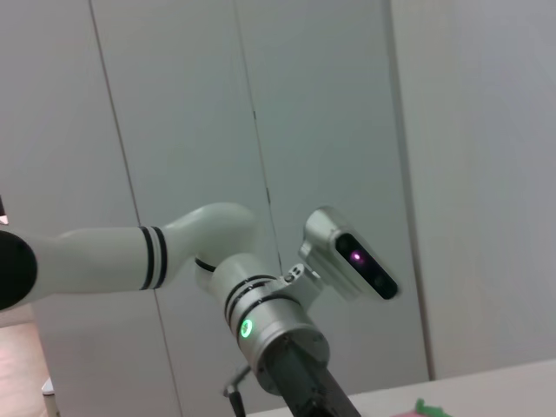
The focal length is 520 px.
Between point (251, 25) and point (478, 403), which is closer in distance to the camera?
point (478, 403)

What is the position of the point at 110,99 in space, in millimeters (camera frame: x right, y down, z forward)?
(-462, -298, 1413)

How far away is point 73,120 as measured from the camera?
4.701 feet

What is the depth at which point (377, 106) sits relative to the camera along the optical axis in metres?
1.363

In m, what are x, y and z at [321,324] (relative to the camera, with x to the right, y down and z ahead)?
(0.109, 0.326, 1.511)

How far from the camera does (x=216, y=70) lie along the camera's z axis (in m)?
1.378

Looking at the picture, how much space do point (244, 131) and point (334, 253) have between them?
3.395 feet

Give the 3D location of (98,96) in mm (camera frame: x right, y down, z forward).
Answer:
(-494, -305, 1413)

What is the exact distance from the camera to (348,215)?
4.699 ft

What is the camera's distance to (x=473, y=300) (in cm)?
108.7

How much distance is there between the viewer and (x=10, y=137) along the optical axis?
145.4cm

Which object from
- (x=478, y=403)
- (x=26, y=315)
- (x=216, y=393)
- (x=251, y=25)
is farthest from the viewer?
(x=26, y=315)

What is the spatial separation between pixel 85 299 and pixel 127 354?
208 millimetres

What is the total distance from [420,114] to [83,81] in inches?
34.47

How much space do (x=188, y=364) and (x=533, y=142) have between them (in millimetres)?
1194

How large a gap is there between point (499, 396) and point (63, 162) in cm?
123.7

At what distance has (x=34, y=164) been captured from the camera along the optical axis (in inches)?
57.75

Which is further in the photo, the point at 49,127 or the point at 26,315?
the point at 26,315

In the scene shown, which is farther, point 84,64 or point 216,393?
point 216,393

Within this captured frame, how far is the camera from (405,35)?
121.8cm

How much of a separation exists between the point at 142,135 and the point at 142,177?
117 mm

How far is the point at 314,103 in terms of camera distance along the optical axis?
137.6 cm

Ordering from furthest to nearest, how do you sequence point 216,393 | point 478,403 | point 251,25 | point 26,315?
1. point 26,315
2. point 216,393
3. point 251,25
4. point 478,403
